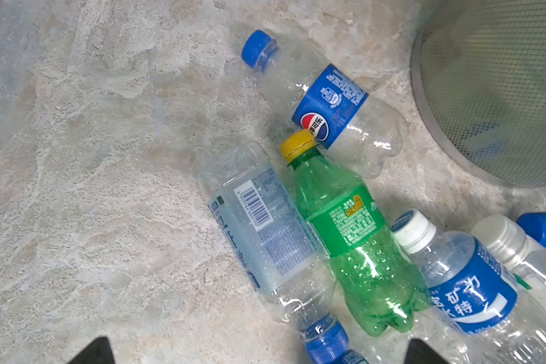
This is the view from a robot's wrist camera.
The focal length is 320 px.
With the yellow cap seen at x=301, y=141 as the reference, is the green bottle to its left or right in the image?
right

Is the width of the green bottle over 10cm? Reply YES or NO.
NO.

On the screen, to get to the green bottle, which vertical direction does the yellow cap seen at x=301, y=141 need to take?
down

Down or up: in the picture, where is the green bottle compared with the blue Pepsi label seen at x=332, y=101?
down

